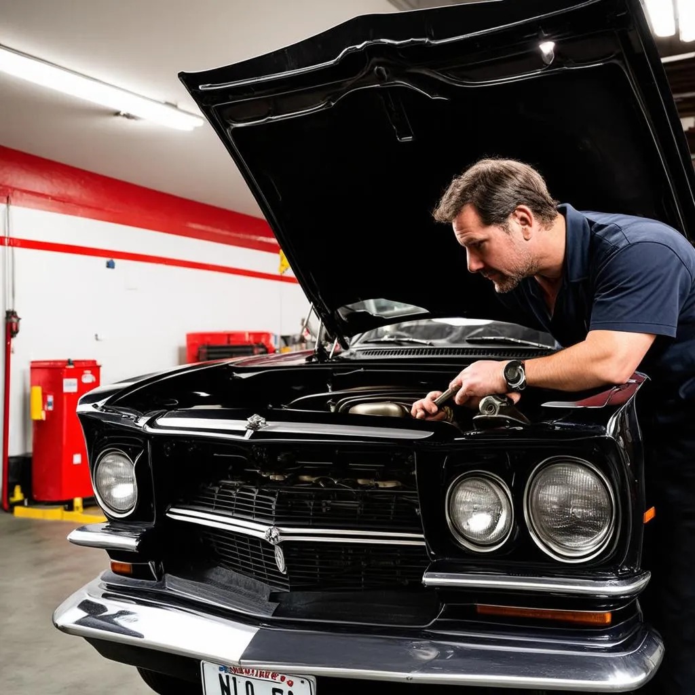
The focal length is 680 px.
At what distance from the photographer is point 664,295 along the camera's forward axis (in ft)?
4.93

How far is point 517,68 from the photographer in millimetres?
1765

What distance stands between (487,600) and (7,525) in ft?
16.1

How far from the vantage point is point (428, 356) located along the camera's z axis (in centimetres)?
250

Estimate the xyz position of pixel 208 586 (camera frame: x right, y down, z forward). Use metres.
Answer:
(-0.36, 0.62, 1.79)

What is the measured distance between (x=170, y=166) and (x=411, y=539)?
6645 millimetres

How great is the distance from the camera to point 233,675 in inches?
61.6

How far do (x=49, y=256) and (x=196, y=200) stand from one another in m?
2.75

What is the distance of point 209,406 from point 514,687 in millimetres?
1178

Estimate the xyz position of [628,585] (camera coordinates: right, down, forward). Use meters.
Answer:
(0.54, 0.45, 1.30)

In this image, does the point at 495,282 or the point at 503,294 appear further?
the point at 503,294

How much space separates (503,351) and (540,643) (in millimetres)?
1213

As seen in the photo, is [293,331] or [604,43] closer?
[604,43]

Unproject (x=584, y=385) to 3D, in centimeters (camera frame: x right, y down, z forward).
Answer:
(52, 8, 151)

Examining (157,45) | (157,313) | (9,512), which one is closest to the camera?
(157,45)

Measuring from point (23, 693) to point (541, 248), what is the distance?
240 centimetres

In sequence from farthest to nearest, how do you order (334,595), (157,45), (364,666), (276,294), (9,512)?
(276,294)
(9,512)
(157,45)
(334,595)
(364,666)

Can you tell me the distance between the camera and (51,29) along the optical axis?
437cm

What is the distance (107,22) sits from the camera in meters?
4.31

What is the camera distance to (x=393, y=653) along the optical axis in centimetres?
139

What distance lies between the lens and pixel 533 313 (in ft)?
6.67

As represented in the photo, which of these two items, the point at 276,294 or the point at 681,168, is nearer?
the point at 681,168

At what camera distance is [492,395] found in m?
1.58
